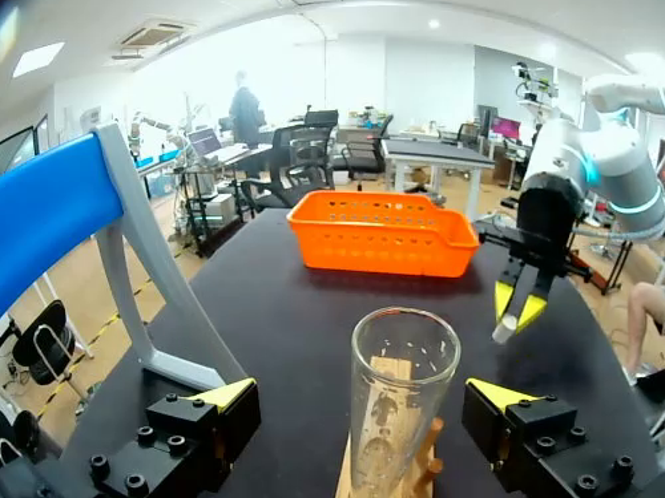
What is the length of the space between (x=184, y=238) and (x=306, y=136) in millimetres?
1504

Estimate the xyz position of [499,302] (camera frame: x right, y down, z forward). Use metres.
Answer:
(0.174, 0.053, 0.256)

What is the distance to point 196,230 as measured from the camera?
83.83 inches

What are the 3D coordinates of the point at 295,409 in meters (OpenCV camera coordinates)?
(-0.039, 0.155, 0.242)

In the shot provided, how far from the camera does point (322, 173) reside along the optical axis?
1.910m

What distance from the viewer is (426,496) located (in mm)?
136

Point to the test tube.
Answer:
(400, 360)

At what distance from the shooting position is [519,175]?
146.67 inches

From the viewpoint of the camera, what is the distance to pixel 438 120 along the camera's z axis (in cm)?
442.4

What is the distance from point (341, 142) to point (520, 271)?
360.5 centimetres

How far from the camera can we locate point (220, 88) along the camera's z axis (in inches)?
188.21

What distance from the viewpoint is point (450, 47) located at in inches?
147.42

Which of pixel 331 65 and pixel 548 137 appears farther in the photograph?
pixel 331 65

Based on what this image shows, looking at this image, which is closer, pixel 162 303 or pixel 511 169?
pixel 162 303

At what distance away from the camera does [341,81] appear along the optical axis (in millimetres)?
4403

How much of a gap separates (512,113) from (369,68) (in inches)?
107.96

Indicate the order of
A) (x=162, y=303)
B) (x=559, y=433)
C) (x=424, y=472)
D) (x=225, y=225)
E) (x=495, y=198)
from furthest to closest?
(x=495, y=198) → (x=225, y=225) → (x=162, y=303) → (x=424, y=472) → (x=559, y=433)

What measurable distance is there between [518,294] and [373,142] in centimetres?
226.3
